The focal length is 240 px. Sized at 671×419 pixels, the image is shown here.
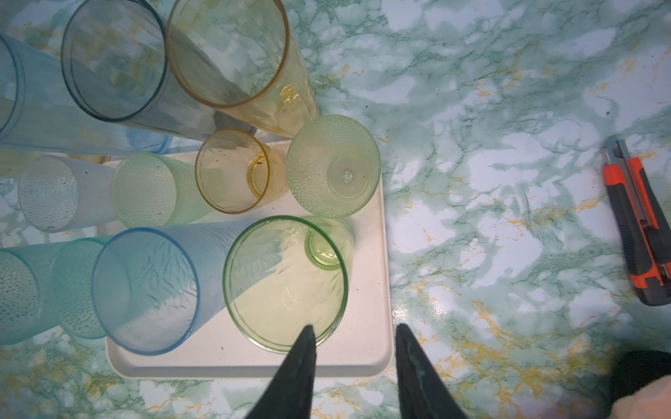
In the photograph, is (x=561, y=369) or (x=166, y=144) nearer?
(x=561, y=369)

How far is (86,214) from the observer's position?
24.2 centimetres

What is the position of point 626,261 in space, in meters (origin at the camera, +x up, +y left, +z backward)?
(-0.060, -0.293, -0.253)

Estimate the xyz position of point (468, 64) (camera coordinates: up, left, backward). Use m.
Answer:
(0.148, -0.129, -0.268)

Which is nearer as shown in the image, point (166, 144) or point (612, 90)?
point (612, 90)

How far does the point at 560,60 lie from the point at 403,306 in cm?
31.3

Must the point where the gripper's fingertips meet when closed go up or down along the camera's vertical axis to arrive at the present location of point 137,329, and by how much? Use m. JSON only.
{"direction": "down", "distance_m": 0.036}

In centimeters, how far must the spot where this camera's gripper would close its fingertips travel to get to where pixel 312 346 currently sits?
1.9

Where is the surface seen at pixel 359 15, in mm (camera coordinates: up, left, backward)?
(209, -6, -279)

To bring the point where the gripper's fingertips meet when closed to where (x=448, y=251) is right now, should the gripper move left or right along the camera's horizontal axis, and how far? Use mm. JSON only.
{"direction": "right", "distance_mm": 110}

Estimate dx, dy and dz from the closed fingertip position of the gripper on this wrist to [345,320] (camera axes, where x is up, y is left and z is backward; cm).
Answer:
(-8.5, 1.0, -19.3)

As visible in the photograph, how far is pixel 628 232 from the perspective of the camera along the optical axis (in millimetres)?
246

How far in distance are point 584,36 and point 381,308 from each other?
0.363m

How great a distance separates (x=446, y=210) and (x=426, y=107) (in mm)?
115

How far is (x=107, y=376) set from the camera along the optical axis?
1.078 feet

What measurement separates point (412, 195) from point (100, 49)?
0.969 ft

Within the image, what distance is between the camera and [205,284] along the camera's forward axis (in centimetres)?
15.9

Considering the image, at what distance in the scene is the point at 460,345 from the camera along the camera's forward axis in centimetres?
27.7

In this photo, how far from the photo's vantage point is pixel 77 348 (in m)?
0.332

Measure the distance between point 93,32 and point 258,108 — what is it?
13.6 centimetres

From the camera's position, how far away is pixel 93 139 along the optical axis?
0.227 m

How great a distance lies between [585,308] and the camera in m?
0.262

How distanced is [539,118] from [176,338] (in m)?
0.385

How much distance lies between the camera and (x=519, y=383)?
271mm

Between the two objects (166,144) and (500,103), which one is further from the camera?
(166,144)
